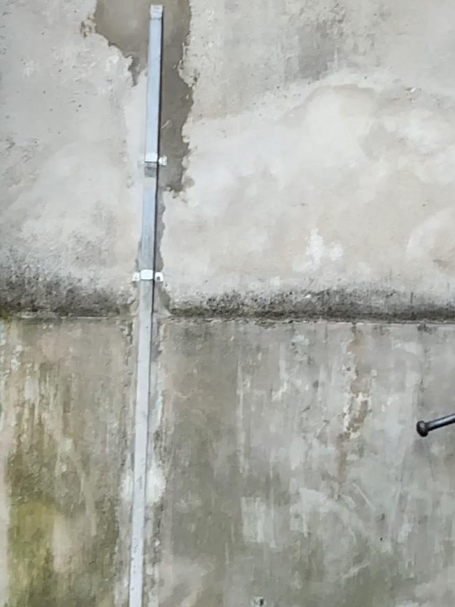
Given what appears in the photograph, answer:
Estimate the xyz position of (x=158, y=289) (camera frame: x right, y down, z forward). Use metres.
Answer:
(-0.23, -0.04, 3.65)

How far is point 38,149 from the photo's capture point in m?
3.74

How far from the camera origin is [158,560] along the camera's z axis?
3522mm

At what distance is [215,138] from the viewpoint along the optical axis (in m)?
3.73

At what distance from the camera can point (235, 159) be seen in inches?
147

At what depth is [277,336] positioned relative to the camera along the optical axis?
3.62 meters

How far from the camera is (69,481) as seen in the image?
356cm

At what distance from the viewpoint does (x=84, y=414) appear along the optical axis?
359 cm

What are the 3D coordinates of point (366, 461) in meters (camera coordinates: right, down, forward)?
(0.45, 0.51, 3.56)

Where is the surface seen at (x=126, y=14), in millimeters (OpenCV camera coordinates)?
(-337, -965, 3772)

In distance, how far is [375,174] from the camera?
372 centimetres

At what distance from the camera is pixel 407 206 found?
12.2 feet
